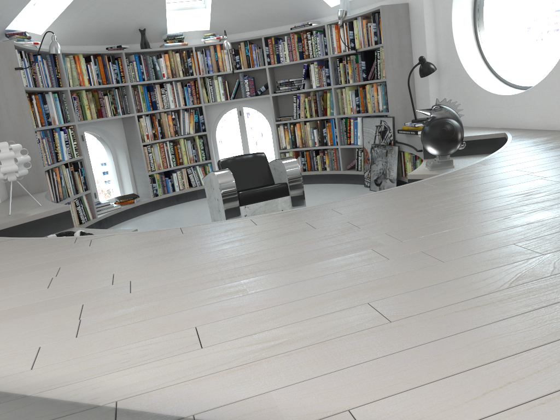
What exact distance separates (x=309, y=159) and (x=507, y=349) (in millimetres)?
5692

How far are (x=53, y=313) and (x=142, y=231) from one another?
0.94 metres

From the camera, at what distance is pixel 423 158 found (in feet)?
15.1

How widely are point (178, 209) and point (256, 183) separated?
1740mm

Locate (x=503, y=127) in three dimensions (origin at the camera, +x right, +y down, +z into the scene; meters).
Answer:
(2.07, -0.63, 4.49)

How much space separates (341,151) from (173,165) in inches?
89.2

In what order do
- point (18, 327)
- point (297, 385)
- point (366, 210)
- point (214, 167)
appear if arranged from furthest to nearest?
point (214, 167) > point (366, 210) > point (18, 327) > point (297, 385)

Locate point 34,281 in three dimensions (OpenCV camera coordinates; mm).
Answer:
(-996, 348, 1965)

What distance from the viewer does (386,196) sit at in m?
2.54

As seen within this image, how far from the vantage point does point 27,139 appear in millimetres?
4437

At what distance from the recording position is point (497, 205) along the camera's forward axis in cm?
211

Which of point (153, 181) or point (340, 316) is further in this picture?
point (153, 181)

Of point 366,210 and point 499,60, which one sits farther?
point 499,60

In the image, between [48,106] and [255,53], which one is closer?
[48,106]

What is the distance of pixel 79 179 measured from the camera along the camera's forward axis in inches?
212

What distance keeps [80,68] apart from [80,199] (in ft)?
4.94

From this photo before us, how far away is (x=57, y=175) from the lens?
5012 mm

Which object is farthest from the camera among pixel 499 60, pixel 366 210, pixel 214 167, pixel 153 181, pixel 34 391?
pixel 499 60

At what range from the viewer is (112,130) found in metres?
6.27

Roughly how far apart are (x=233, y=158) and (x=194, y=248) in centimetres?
299

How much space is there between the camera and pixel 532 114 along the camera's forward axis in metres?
4.14

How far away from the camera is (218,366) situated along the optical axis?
45.2 inches

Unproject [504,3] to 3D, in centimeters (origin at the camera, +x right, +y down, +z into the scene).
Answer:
(1354, -1161, 2924)
